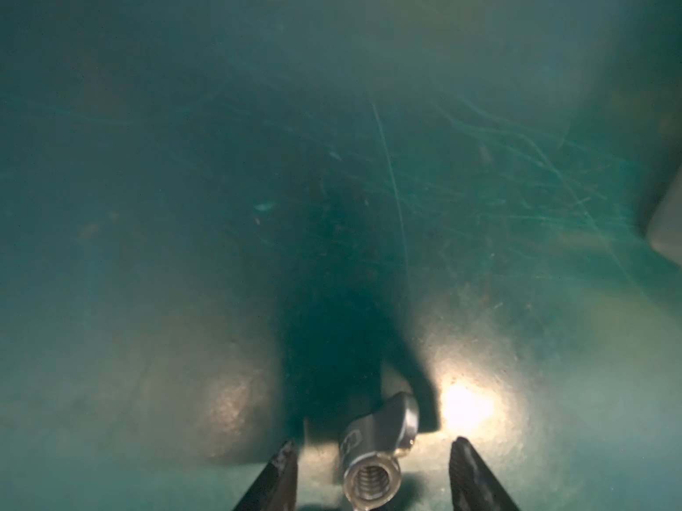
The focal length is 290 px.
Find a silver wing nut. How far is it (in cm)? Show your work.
Location: (370, 474)
Endpoints: (340, 441), (398, 461)
Apparent size = √((398 − 340)² + (461 − 441)²) = 61 px
Actual size ≈ 2.0 cm
Distance from the camera = focal length × actual size ÷ apparent size = 290 × 2.0 ÷ 61 = 9.5 cm
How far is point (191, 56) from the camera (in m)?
0.071
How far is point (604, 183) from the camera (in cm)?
9.0
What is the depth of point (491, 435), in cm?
10.5
